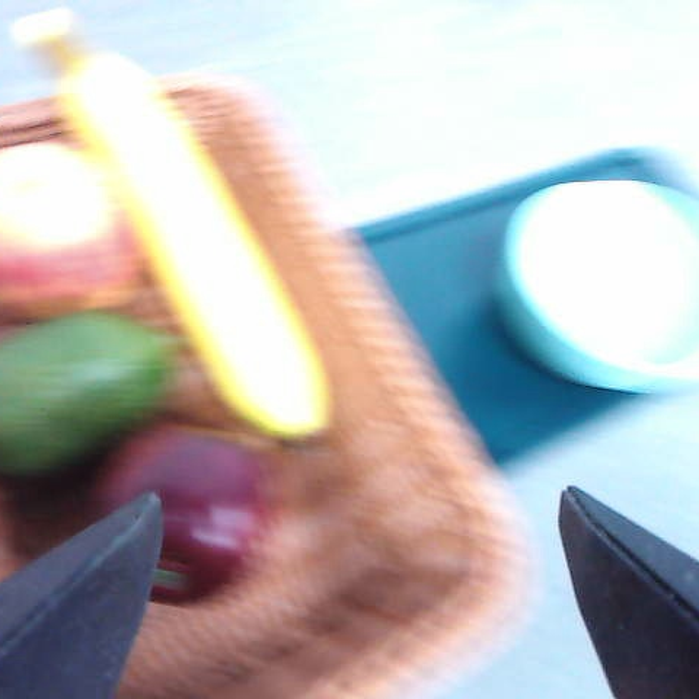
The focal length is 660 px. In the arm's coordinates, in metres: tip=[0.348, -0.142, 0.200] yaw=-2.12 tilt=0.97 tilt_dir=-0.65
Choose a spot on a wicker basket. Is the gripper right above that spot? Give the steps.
Wicker basket: pixel (382, 554)
Where the gripper would land: (305, 658)
Offset right in the image ≈ 0.033 m
Offset up in the image ≈ 0.046 m
Image right, in the arm's axes = (cos(yaw), sin(yaw)) = (cos(-2.12), sin(-2.12)) = (-0.522, -0.853)
Image up, in the arm's axes = (-sin(yaw), cos(yaw)) = (0.853, -0.522)
Move = offset right × image right + offset up × image up = 0.033 × (-0.522, -0.853) + 0.046 × (0.853, -0.522) = (0.022, -0.052) m
New position = tip + move = (0.348, -0.142) + (0.022, -0.052) = (0.370, -0.194) m
Length of the move = √(0.022² + (-0.052)²) = 0.056 m
Lined up (within 0.02 m)? 0.056 ≥ 0.02, so no
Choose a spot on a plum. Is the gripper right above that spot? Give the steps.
Plum: pixel (200, 503)
Where the gripper would land: (305, 658)
Offset right in the image ≈ -0.042 m
Offset up in the image ≈ 0.039 m
Image right, in the arm's axes = (cos(yaw), sin(yaw)) = (cos(-2.12), sin(-2.12)) = (-0.522, -0.853)
Image up, in the arm's axes = (-sin(yaw), cos(yaw)) = (0.853, -0.522)
Move = offset right × image right + offset up × image up = -0.042 × (-0.522, -0.853) + 0.039 × (0.853, -0.522) = (0.055, 0.015) m
New position = tip + move = (0.348, -0.142) + (0.055, 0.015) = (0.403, -0.127) m
Length of the move = √(0.055² + 0.015²) = 0.057 m
Lined up (within 0.02 m)? 0.057 ≥ 0.02, so no
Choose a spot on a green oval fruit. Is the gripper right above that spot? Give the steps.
Green oval fruit: pixel (56, 391)
Where the gripper would land: (305, 658)
Offset right in the image ≈ -0.098 m
Offset up in the image ≈ 0.080 m
Image right, in the arm's axes = (cos(yaw), sin(yaw)) = (cos(-2.12), sin(-2.12)) = (-0.522, -0.853)
Image up, in the arm's axes = (-sin(yaw), cos(yaw)) = (0.853, -0.522)
Move = offset right × image right + offset up × image up = -0.098 × (-0.522, -0.853) + 0.080 × (0.853, -0.522) = (0.119, 0.042) m
New position = tip + move = (0.348, -0.142) + (0.119, 0.042) = (0.467, -0.100) m
Length of the move = √(0.119² + 0.042²) = 0.126 m
Lined up (within 0.02 m)? 0.126 ≥ 0.02, so no
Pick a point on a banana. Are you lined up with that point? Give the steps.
Banana: pixel (200, 277)
Where the gripper would land: (305, 658)
Offset right in the image ≈ -0.057 m
Offset up in the image ≈ 0.147 m
Image right, in the arm's axes = (cos(yaw), sin(yaw)) = (cos(-2.12), sin(-2.12)) = (-0.522, -0.853)
Image up, in the arm's axes = (-sin(yaw), cos(yaw)) = (0.853, -0.522)
Move = offset right × image right + offset up × image up = -0.057 × (-0.522, -0.853) + 0.147 × (0.853, -0.522) = (0.155, -0.028) m
New position = tip + move = (0.348, -0.142) + (0.155, -0.028) = (0.503, -0.170) m
Length of the move = √(0.155² + (-0.028)²) = 0.158 m
Lined up (within 0.02 m)? 0.158 ≥ 0.02, so no
